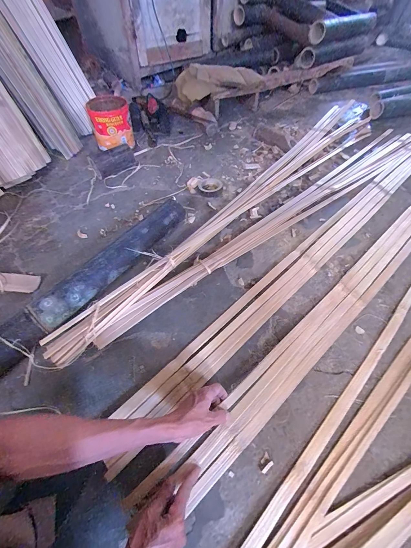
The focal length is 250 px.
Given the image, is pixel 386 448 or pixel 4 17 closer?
pixel 386 448

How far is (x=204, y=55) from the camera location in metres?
1.458

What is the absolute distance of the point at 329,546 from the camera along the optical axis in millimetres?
399

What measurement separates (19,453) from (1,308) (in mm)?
454

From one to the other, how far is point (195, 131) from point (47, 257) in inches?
31.61

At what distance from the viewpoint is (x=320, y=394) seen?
535 millimetres

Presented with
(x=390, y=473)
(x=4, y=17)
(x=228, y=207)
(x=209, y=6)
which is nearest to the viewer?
(x=390, y=473)

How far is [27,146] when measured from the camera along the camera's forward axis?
2.853 feet

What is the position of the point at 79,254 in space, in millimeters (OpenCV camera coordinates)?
(-363, -56, 736)

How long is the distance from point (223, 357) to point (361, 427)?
11.61 inches

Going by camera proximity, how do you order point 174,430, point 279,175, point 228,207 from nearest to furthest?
point 174,430
point 228,207
point 279,175

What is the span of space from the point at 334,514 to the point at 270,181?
85.3 centimetres

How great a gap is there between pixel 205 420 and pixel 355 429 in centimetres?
29.8

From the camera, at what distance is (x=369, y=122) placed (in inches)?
45.31

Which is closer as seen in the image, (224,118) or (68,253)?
(68,253)

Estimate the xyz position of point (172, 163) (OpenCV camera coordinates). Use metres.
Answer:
(-0.131, -0.436, 1.010)

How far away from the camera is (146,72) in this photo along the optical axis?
1.343 metres

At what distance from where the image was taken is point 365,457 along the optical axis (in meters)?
0.469

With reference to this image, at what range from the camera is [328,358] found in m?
0.579

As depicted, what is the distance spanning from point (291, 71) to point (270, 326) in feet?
4.736

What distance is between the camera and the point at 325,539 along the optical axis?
40.3cm

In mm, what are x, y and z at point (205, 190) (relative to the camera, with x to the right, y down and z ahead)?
(-1, -295, 897)
